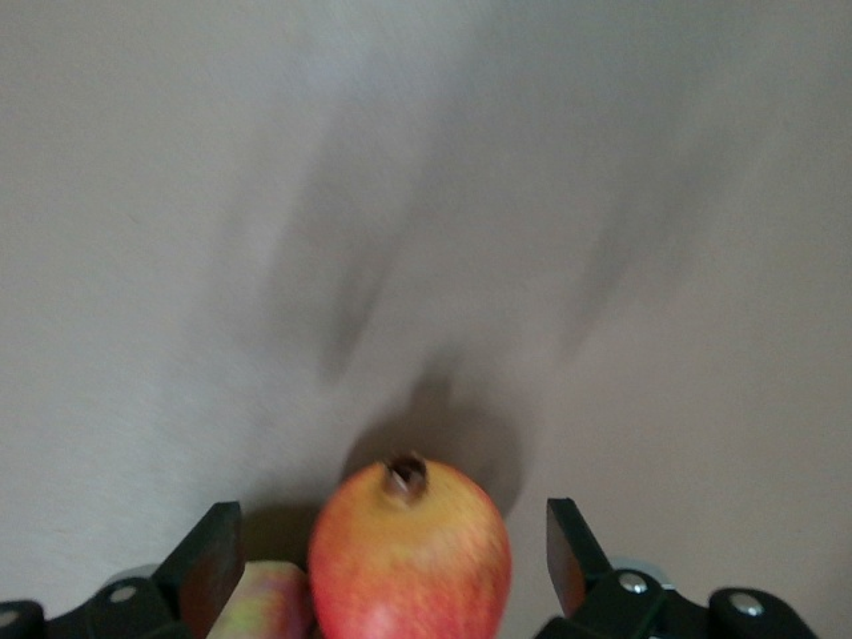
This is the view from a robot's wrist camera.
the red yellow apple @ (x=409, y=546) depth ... 16.2 centimeters
